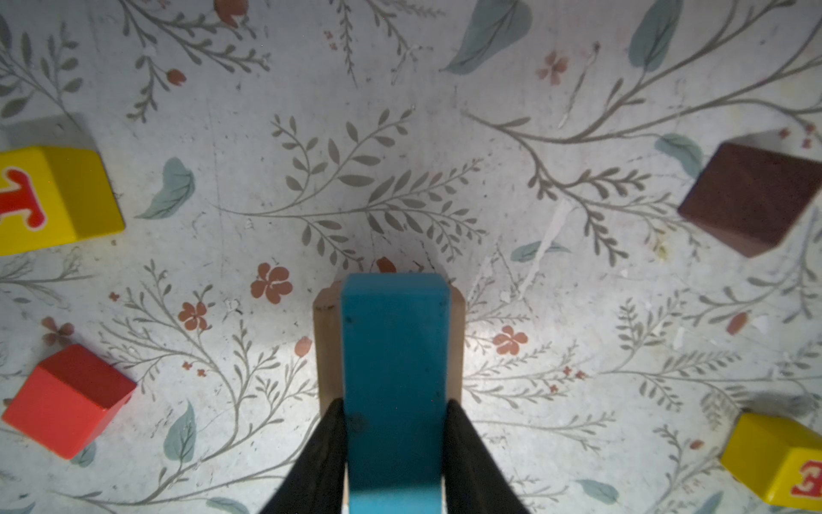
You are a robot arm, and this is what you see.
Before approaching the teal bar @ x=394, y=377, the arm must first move 0 cm to the right and 3 cm up.
